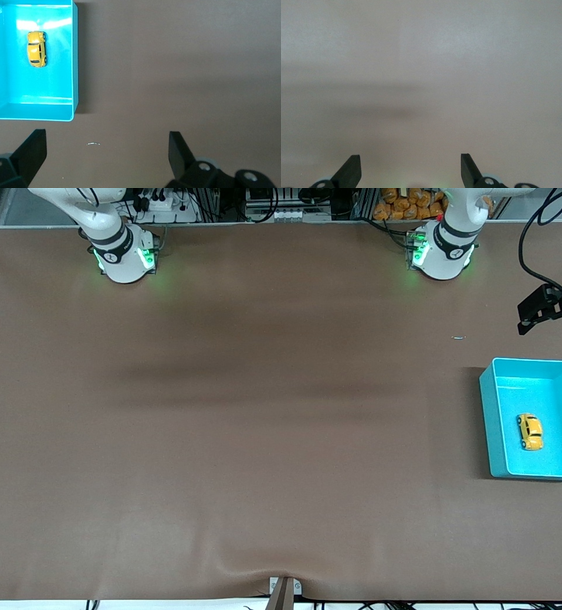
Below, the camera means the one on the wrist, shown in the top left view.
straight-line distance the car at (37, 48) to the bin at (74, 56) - 113 millimetres
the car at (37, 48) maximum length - 103 millimetres
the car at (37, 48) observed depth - 586 millimetres
